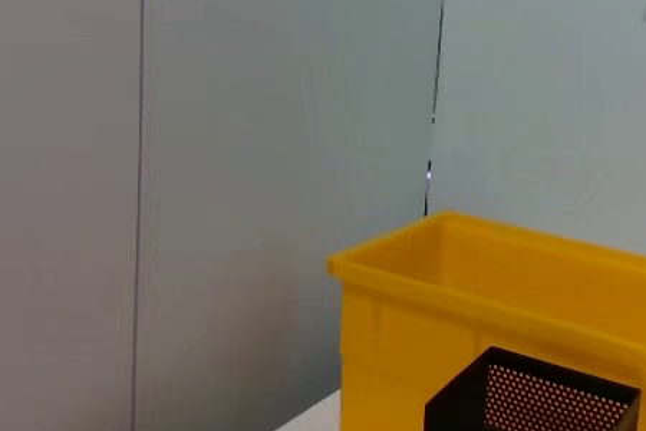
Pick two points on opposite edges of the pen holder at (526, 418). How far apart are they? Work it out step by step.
Actual size: about 9.0 cm
Edges: (425, 407), (639, 407)
Apparent size = 639 - 425 = 214 px
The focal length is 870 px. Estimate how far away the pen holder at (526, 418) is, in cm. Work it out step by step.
Distance = focal length * actual size / apparent size = 870 * 9.0 / 214 = 36.6 cm
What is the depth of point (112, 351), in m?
0.487
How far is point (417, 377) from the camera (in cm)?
47.5
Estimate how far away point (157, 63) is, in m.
0.485
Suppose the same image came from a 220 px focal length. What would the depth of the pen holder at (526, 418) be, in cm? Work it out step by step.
Distance = focal length * actual size / apparent size = 220 * 9.0 / 214 = 9.3 cm
